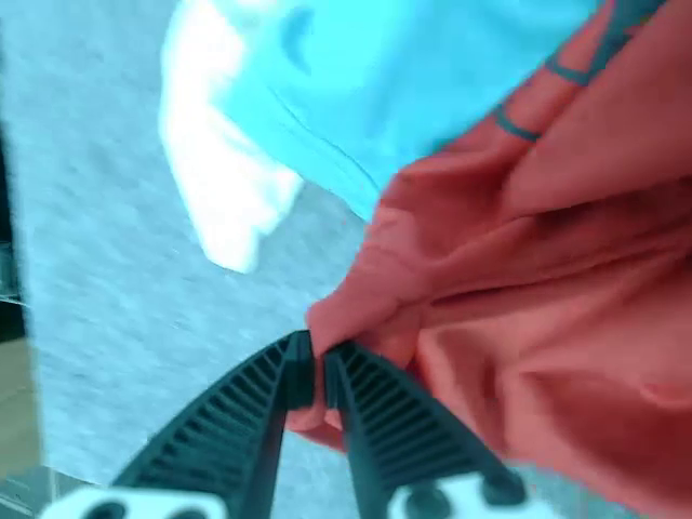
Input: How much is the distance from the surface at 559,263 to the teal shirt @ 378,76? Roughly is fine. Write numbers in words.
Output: nine centimetres
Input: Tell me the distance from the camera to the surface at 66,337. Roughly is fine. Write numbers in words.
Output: thirty-six centimetres
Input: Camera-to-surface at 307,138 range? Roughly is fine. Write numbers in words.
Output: twenty centimetres
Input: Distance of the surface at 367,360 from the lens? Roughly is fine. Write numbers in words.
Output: eleven centimetres
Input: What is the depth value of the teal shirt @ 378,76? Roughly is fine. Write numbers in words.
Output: seventeen centimetres
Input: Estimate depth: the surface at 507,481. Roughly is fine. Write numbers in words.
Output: eight centimetres
